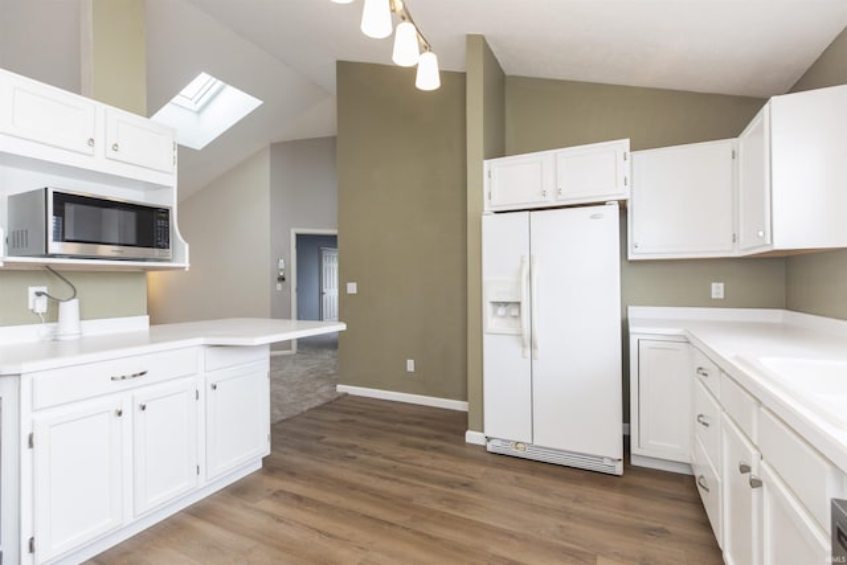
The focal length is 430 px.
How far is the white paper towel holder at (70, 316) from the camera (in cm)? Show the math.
Edge pixels: (69, 299), (68, 339)
Actual size ~ 20.4 cm
Size in the image = sqrt((69 - 68)**2 + (339 - 299)**2) = 40 px
Distance from the camera = focal length * actual size / size in the image = 430 * 20.4 / 40 = 219.3 cm
